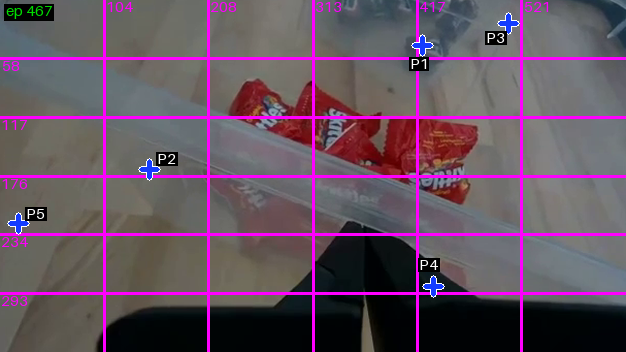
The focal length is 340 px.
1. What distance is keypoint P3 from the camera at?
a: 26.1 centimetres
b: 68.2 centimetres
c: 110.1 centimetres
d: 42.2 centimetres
d
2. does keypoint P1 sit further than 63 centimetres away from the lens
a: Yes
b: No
b
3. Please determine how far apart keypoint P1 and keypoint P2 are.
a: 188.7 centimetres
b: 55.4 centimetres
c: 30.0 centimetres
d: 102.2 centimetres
c
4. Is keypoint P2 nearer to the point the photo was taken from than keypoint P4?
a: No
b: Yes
a
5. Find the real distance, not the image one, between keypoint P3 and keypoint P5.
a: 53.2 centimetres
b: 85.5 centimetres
a
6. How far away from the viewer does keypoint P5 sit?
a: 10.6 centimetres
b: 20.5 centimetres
b
